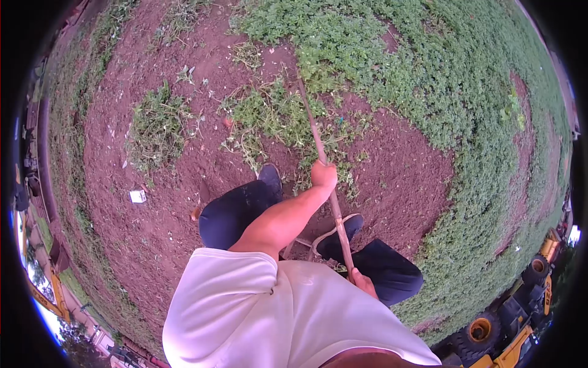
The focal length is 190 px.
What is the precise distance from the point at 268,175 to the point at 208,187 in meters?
0.318

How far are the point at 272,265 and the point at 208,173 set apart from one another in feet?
2.153

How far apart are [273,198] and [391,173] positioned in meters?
0.538

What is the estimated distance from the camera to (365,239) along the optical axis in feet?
2.955

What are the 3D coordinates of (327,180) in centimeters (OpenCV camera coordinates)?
(7.9, -0.6, 51.2)

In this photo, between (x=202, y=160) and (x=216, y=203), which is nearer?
(x=216, y=203)

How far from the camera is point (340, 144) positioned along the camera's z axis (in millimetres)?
728

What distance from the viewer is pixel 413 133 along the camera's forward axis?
0.747 metres

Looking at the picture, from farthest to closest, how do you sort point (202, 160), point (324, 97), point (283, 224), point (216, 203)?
point (202, 160), point (324, 97), point (216, 203), point (283, 224)

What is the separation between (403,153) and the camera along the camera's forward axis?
75.8 centimetres

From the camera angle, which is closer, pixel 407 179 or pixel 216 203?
pixel 216 203

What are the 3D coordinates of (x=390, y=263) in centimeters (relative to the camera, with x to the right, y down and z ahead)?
(32.0, 28.4, 55.9)

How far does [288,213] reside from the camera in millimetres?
391

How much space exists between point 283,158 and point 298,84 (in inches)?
11.61

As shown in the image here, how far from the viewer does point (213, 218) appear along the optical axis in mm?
347

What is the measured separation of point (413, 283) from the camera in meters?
0.456

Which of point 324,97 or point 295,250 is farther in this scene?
point 295,250

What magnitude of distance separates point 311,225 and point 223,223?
0.588 meters

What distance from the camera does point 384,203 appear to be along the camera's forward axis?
0.841 meters

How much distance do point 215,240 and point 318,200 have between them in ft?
0.870

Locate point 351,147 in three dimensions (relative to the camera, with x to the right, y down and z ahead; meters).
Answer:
(0.213, -0.139, 0.731)

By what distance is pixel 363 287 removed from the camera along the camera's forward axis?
1.439 ft

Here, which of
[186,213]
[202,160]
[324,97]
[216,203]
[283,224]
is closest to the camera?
[283,224]
